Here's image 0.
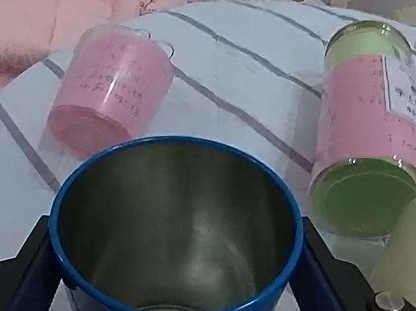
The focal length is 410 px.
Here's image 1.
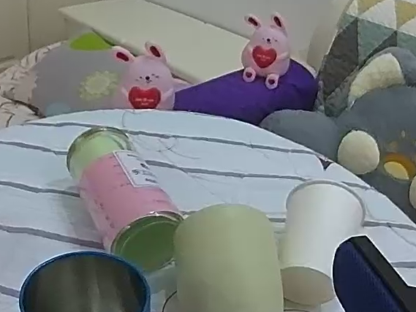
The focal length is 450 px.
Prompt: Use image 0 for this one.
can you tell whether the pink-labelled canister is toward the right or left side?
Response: left

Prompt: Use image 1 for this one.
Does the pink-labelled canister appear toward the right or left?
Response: left

